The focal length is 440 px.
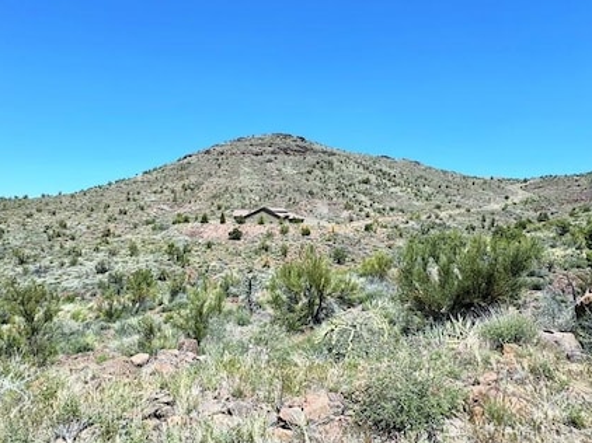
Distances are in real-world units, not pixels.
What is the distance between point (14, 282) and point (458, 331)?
1584 cm

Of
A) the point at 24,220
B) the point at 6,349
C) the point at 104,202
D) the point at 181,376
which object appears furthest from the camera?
the point at 104,202

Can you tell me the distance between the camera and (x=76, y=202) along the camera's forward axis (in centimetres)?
4190

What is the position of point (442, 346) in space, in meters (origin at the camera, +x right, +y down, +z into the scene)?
(1.87, 1.60, 5.58)

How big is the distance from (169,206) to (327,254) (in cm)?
2235

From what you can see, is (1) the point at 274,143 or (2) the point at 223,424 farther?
(1) the point at 274,143

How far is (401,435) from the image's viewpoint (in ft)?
11.9

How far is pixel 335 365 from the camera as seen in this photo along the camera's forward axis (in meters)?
5.53

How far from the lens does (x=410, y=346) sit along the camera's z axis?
238 inches

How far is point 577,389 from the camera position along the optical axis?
4.34m

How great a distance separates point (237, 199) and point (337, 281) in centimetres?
3114

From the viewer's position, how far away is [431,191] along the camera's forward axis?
5366 cm

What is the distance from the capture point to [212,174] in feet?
165

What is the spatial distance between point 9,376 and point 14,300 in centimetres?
611

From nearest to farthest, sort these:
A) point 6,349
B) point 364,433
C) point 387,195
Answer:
point 364,433 → point 6,349 → point 387,195

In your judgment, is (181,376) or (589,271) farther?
(589,271)

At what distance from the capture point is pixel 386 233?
2747 cm

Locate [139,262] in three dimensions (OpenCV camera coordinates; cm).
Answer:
(-713, 190, 2033)

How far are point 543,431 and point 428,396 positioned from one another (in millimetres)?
944

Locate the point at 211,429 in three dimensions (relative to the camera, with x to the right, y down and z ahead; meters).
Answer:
(-0.71, 1.75, 3.71)

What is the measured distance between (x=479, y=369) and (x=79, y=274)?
59.8ft

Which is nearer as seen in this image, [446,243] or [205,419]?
[205,419]

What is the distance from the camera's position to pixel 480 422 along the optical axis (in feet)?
12.5
